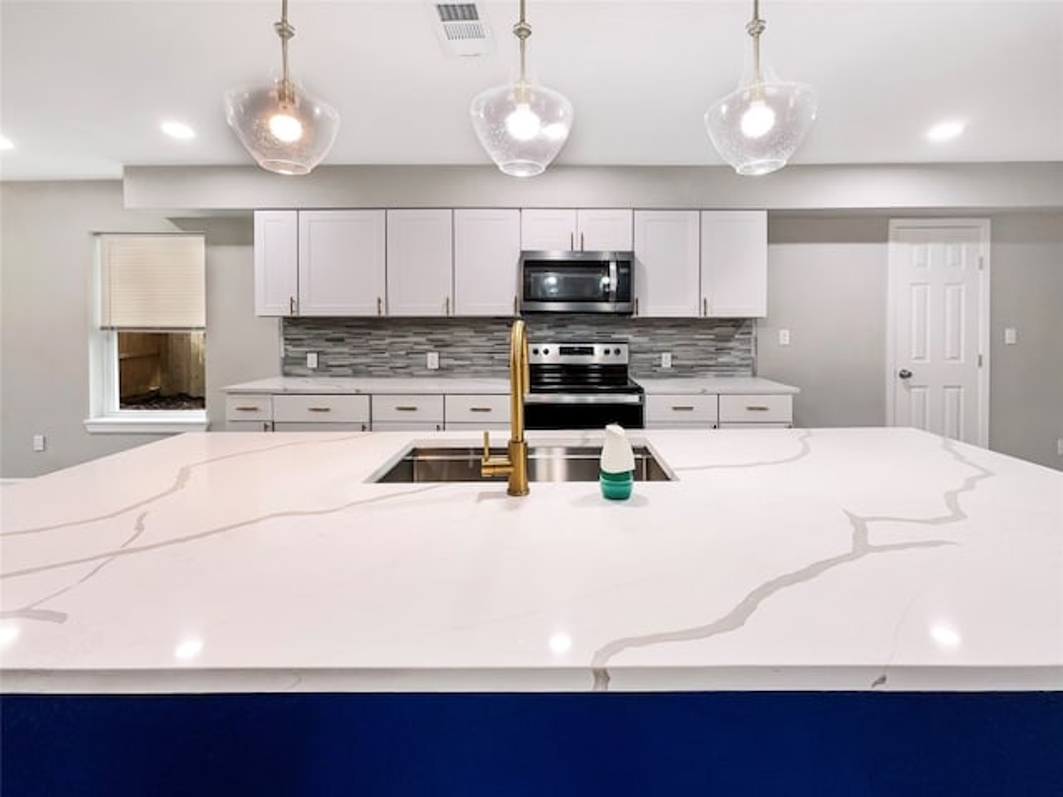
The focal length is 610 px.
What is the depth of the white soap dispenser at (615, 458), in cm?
118.7
